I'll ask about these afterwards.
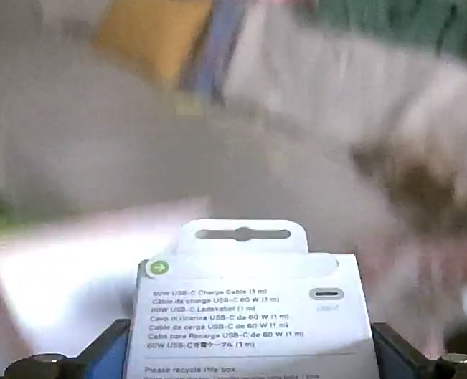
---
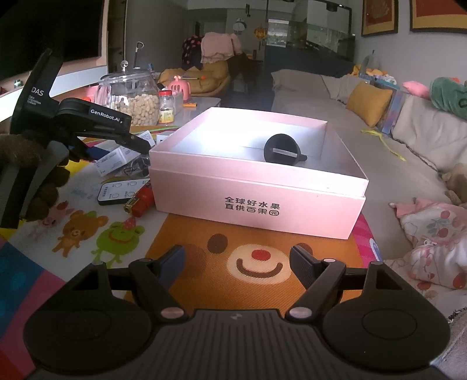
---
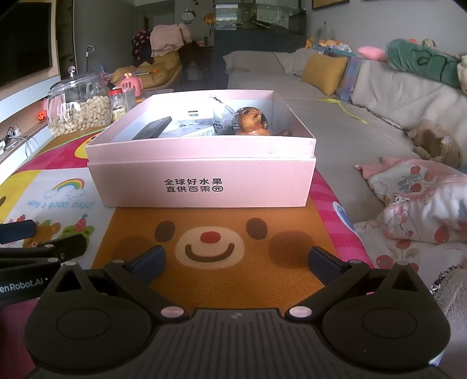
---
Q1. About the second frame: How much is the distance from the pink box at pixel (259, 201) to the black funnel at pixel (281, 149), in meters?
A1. roughly 0.123 m

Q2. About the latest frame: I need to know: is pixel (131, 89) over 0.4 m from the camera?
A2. Yep.

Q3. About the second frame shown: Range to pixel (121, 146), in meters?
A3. The depth is 0.243 m.

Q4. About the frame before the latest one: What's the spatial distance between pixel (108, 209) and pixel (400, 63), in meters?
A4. That's roughly 1.881 m.

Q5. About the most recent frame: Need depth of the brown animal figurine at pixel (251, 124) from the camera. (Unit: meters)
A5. Close to 0.212 m.

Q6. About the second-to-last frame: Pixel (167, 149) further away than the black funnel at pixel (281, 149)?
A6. Nope.

